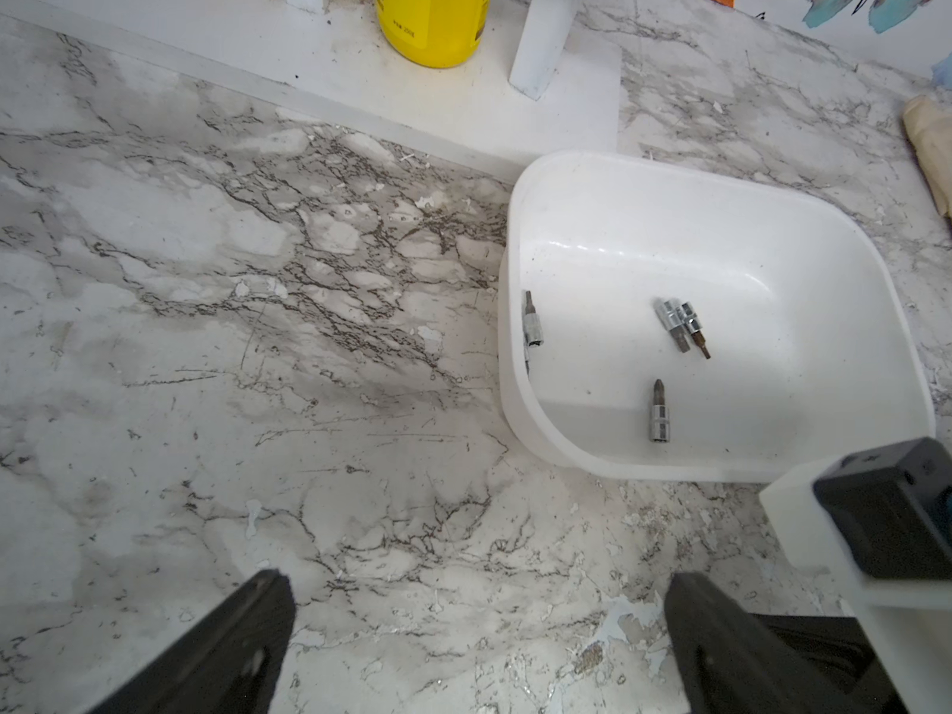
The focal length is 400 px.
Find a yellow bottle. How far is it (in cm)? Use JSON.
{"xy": [434, 31], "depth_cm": 24.8}
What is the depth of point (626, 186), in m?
0.24
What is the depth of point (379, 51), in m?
0.27
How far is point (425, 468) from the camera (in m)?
0.21
